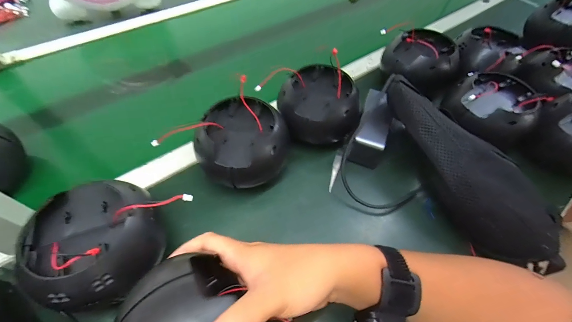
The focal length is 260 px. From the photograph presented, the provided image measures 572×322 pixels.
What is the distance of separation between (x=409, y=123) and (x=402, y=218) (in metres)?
0.138

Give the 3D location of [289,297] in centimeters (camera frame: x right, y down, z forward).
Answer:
(0.3, 10.2, 19.2)

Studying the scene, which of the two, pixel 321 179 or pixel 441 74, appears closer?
pixel 321 179

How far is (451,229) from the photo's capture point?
358mm

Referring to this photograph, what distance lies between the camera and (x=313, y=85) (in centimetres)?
41.1

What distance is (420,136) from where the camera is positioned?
13.38 inches

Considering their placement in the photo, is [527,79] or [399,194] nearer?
[399,194]

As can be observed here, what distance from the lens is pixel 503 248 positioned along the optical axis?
321 millimetres

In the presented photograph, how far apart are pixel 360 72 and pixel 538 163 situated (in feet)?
1.101

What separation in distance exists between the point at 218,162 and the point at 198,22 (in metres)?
0.562

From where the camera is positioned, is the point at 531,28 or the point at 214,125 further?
the point at 531,28

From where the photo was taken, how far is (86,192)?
27.6 cm

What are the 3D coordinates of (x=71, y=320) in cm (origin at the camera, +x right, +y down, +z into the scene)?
(-23.2, 17.3, 27.9)

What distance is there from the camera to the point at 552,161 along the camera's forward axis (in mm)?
385

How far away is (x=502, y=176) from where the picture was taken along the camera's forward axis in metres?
0.320

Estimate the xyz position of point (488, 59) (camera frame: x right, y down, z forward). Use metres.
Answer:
(0.358, -0.179, 0.457)

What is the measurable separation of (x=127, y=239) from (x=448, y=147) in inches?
15.23

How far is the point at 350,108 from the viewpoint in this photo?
391 mm

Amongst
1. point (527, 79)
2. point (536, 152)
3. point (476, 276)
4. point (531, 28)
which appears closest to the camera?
point (476, 276)

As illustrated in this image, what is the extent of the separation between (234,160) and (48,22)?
2.340 ft

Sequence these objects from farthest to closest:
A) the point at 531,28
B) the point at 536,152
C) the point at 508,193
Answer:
the point at 531,28 > the point at 536,152 > the point at 508,193

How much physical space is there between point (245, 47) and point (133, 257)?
619mm

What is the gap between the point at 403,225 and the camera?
0.372m
